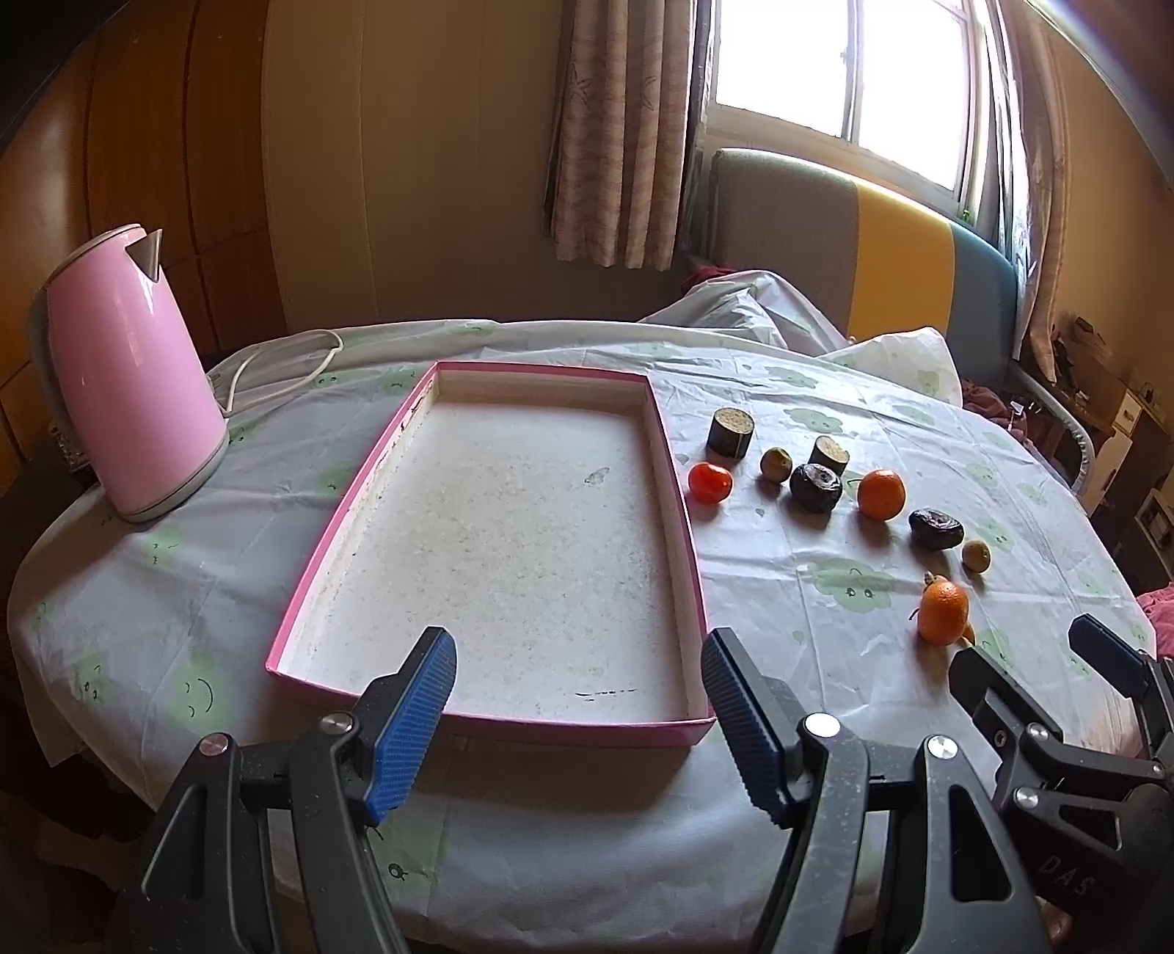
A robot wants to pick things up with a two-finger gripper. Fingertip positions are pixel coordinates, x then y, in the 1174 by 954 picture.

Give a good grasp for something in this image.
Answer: [[752, 463], [844, 497]]

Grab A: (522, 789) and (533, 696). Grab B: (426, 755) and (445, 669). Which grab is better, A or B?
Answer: A

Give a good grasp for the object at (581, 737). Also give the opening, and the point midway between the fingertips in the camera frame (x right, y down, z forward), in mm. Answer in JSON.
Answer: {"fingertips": [[569, 773], [571, 717]], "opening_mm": 25, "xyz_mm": [-2, 94, 166]}

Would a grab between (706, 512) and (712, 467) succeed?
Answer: Yes

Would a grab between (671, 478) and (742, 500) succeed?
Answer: No

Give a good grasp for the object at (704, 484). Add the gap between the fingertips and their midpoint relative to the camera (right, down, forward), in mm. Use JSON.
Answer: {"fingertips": [[685, 464], [730, 514]], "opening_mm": 55, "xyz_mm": [89, -17, 298]}

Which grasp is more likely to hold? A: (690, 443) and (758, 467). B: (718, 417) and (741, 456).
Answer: B

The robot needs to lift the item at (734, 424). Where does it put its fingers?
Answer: [[698, 425], [762, 446]]

